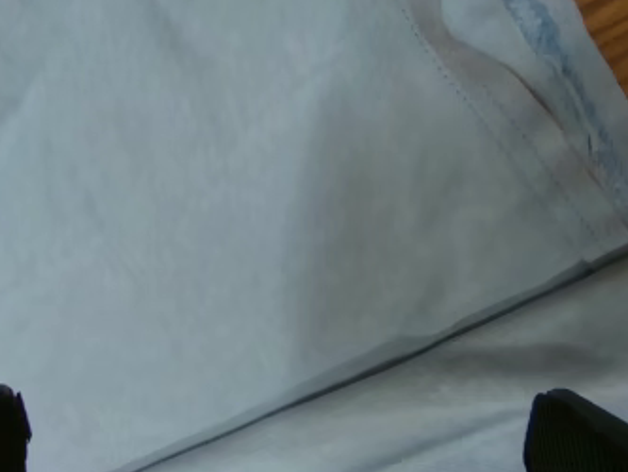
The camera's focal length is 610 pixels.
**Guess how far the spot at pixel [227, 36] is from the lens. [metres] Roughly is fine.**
About 0.19 m

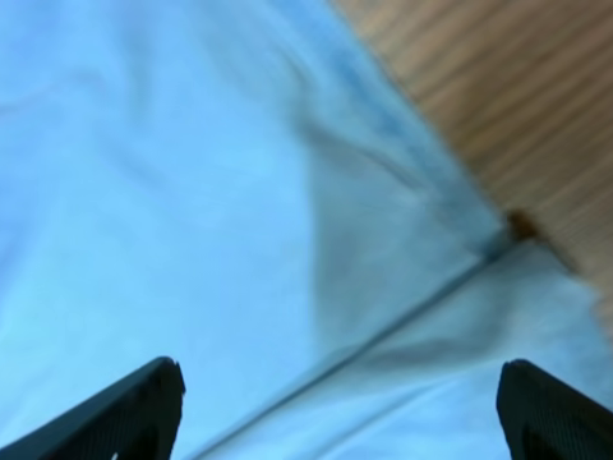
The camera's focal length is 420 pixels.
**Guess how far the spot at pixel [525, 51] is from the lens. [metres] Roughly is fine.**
About 0.14 m

